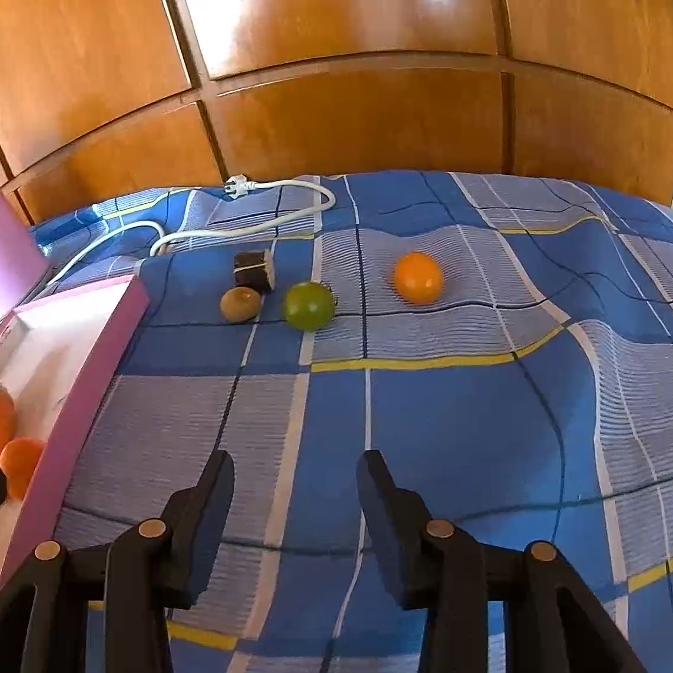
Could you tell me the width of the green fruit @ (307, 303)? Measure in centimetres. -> ~3.3 centimeters
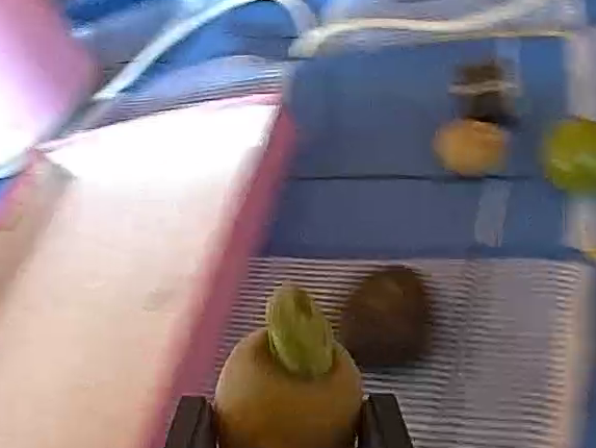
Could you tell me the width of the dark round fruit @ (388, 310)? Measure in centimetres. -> ~3.3 centimeters
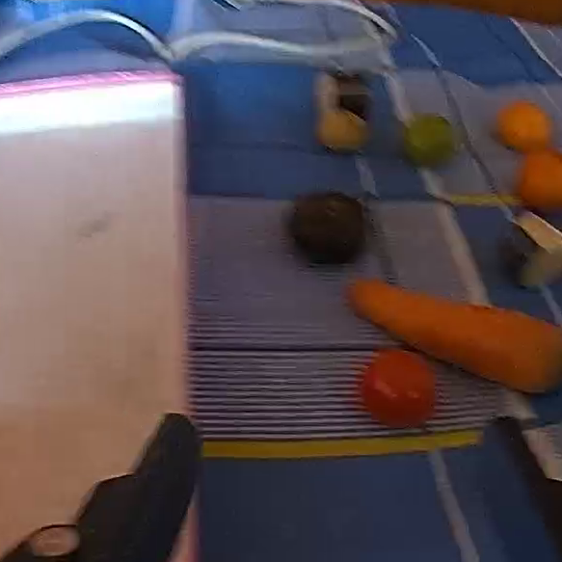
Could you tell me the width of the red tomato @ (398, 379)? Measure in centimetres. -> ~2.7 centimeters
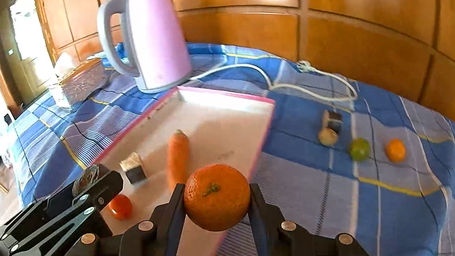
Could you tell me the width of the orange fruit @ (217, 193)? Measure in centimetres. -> ~3.5 centimeters
